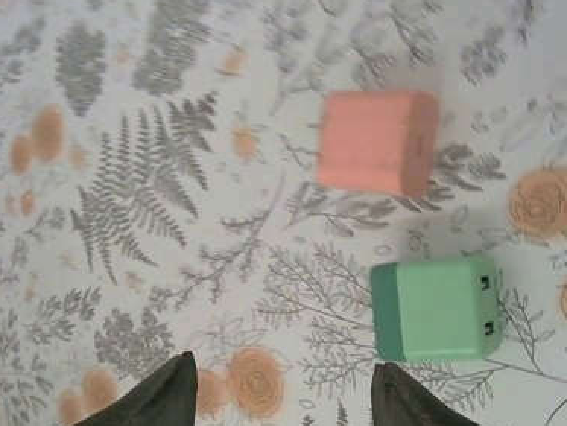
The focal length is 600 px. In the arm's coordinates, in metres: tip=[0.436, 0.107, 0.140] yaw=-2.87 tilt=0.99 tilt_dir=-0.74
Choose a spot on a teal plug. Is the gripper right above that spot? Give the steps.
Teal plug: pixel (433, 306)
Where the gripper would land: (455, 330)
Gap right in the picture ≈ -0.009 m
Gap up in the picture ≈ 0.009 m
Picture right, in the arm's axes = (cos(yaw), sin(yaw)) = (cos(-2.87), sin(-2.87)) = (-0.963, -0.268)
Picture up, in the arm's axes = (-sin(yaw), cos(yaw)) = (0.268, -0.963)
Move = gap right · picture right + gap up · picture up = -0.009 · (-0.963, -0.268) + 0.009 · (0.268, -0.963) = (0.011, -0.006) m
Target = tip + move = (0.436, 0.107) + (0.011, -0.006) = (0.447, 0.101) m
Length of the move = √(0.011² + (-0.006)²) = 0.013 m
Lined up (within 0.02 m)? 0.013 < 0.02, so yes
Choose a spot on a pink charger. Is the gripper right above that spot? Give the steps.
Pink charger: pixel (376, 134)
Where the gripper would land: (455, 330)
Gap right in the picture ≈ -0.036 m
Gap up in the picture ≈ 0.077 m
Picture right, in the arm's axes = (cos(yaw), sin(yaw)) = (cos(-2.87), sin(-2.87)) = (-0.963, -0.268)
Picture up, in the arm's axes = (-sin(yaw), cos(yaw)) = (0.268, -0.963)
Move = gap right · picture right + gap up · picture up = -0.036 · (-0.963, -0.268) + 0.077 · (0.268, -0.963) = (0.055, -0.065) m
Target = tip + move = (0.436, 0.107) + (0.055, -0.065) = (0.491, 0.042) m
Length of the move = √(0.055² + (-0.065)²) = 0.085 m
Lined up (within 0.02 m)? 0.085 ≥ 0.02, so no
